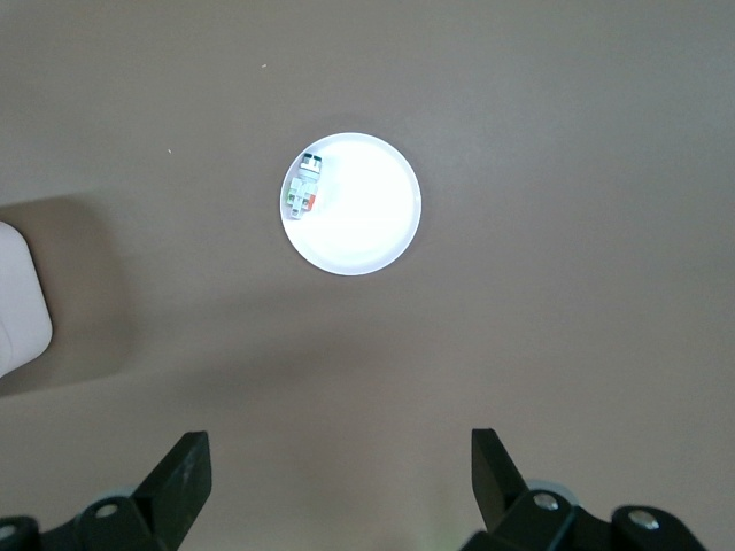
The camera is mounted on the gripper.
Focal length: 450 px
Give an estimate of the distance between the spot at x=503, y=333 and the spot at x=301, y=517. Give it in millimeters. 406
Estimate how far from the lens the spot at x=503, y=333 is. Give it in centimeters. 62.2
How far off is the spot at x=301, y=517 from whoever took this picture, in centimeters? 66.2
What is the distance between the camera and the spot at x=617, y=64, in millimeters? 571
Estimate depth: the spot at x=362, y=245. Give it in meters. 0.603
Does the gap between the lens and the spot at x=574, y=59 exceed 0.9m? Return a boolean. False
